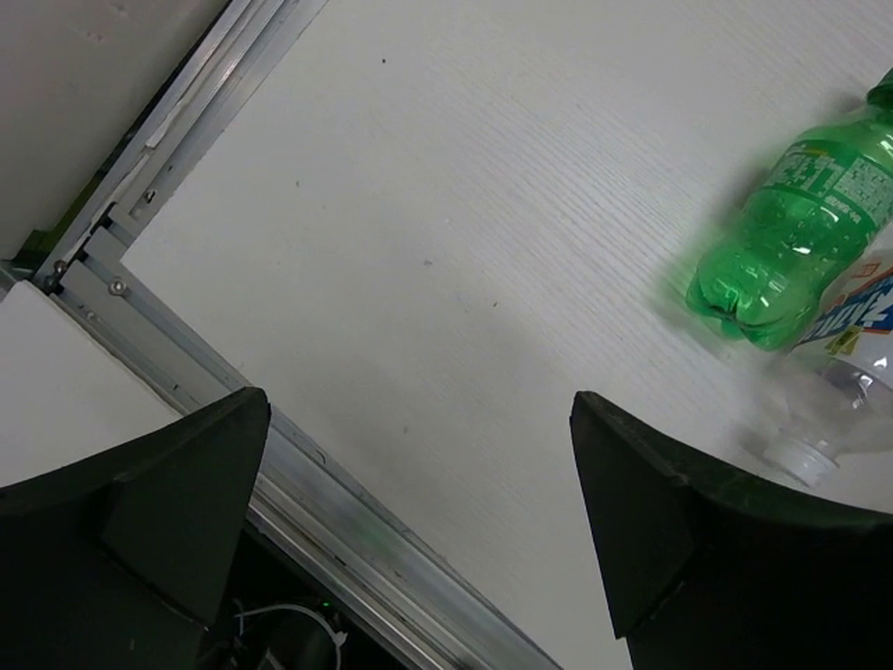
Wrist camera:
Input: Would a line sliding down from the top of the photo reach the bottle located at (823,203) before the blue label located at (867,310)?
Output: yes
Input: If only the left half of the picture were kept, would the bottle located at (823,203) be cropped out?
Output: yes
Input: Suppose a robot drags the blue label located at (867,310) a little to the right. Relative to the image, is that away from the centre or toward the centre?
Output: away from the centre
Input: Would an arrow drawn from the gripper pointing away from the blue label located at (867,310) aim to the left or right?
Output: left
